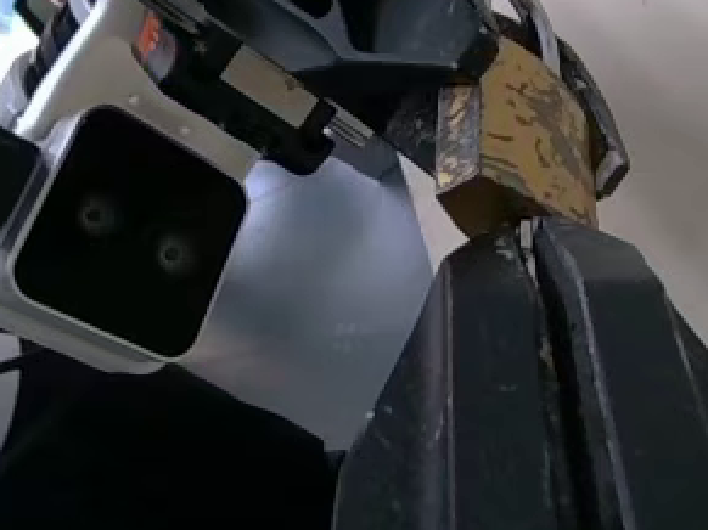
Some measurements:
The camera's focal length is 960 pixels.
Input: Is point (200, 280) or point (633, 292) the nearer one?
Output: Point (633, 292) is the nearer one.
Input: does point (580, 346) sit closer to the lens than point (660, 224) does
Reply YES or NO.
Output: YES
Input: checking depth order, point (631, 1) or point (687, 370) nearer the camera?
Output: Point (687, 370), it seems.
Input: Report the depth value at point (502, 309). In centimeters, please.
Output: About 7.4 cm from the camera.
